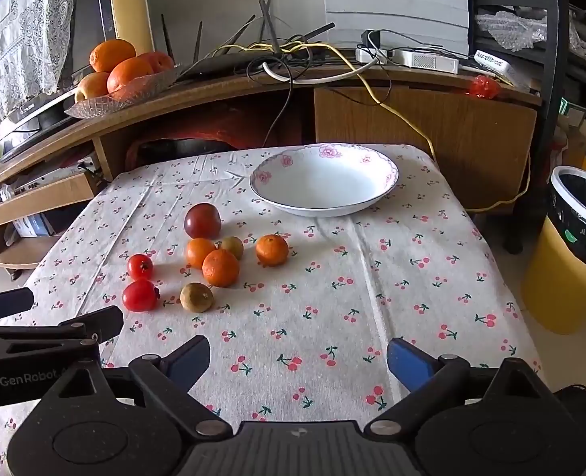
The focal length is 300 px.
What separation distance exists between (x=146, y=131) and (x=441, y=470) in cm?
67.1

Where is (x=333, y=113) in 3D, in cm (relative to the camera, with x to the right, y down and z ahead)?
(6.5, -20.6, 45.7)

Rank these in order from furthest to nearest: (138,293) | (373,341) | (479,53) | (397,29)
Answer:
1. (397,29)
2. (479,53)
3. (138,293)
4. (373,341)

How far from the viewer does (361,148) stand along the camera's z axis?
40.5 centimetres

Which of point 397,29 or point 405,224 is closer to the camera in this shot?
point 405,224

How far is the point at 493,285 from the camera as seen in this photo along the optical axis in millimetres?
218

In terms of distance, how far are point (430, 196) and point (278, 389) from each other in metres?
0.292

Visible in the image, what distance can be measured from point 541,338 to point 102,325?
2.273 feet

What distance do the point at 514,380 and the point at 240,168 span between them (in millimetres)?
447

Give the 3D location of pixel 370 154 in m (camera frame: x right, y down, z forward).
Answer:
(0.106, -0.118, 0.395)

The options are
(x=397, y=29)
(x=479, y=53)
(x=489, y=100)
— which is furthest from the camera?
(x=397, y=29)

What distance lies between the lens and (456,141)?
1.501ft

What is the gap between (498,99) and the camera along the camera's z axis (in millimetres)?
398

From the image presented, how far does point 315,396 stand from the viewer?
7.02 inches

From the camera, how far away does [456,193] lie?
51.4cm

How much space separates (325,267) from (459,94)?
1.310ft

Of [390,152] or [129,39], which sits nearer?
[390,152]

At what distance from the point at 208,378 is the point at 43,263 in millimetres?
334

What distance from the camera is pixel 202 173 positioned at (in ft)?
1.521

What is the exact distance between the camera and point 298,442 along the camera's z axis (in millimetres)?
48

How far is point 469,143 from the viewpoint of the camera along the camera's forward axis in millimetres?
456

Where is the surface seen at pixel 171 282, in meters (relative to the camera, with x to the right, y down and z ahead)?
(-0.123, 0.043, 0.281)

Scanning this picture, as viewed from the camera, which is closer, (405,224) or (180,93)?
(405,224)
